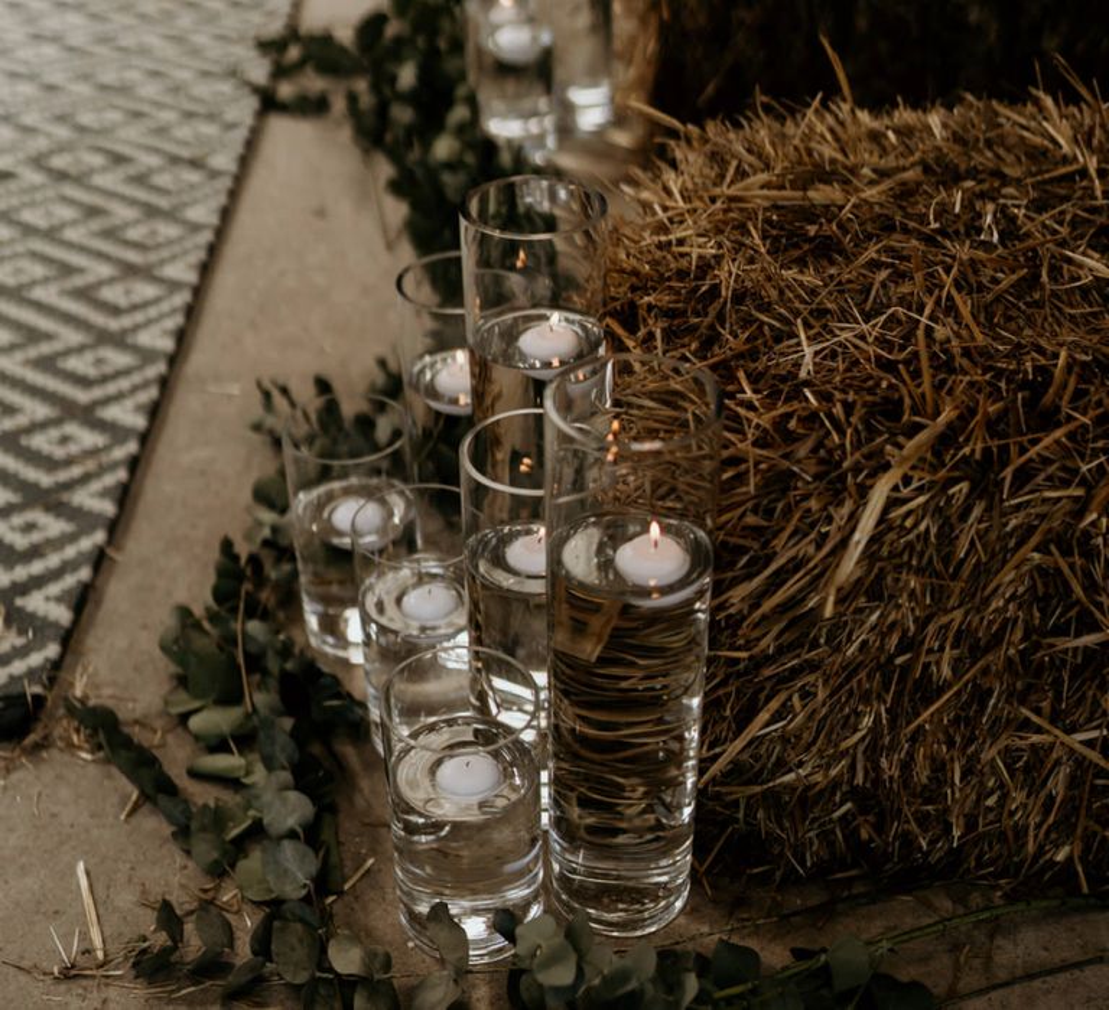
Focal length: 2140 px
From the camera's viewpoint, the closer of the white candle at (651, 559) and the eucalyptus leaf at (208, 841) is the white candle.
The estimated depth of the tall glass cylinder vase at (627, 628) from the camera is 1073 millimeters.
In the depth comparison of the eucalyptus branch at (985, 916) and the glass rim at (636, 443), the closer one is the glass rim.
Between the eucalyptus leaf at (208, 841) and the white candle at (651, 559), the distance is 341 millimeters.
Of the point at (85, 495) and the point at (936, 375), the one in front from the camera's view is the point at (936, 375).
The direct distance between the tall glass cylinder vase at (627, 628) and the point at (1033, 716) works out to 235 millimeters.
